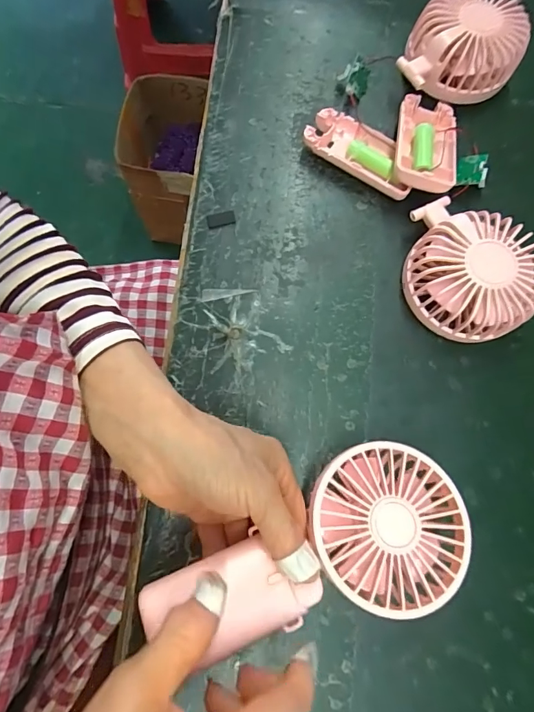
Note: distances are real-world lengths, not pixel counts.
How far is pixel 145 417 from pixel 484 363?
0.802 feet

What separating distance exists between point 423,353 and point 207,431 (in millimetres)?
178

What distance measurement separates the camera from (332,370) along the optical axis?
0.32m

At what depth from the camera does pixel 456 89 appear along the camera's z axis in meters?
0.34

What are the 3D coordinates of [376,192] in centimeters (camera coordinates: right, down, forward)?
(8.6, -13.0, 33.4)

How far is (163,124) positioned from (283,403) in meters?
0.78

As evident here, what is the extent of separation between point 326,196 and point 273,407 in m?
0.17

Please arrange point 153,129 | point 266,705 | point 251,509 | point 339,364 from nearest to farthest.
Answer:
point 266,705, point 251,509, point 339,364, point 153,129

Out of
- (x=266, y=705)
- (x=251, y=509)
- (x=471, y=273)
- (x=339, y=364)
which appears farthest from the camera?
(x=339, y=364)

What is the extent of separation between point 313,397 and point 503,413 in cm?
13.4

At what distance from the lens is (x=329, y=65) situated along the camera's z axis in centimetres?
35.7

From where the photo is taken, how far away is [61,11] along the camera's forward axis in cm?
107.2

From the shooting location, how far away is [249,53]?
358mm

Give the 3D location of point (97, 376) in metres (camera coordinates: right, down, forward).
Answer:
(-0.098, 0.011, 0.246)

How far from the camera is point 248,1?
1.190 ft

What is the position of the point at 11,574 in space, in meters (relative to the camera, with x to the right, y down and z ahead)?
(-0.112, 0.095, 0.193)

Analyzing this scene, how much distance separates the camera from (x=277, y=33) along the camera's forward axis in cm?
36.1

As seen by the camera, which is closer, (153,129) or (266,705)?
(266,705)

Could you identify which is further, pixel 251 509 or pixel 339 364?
pixel 339 364

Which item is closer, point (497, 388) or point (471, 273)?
point (471, 273)

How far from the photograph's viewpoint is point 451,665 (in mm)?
292

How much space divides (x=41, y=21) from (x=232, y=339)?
1.34 meters

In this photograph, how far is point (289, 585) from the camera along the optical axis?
9.50 inches
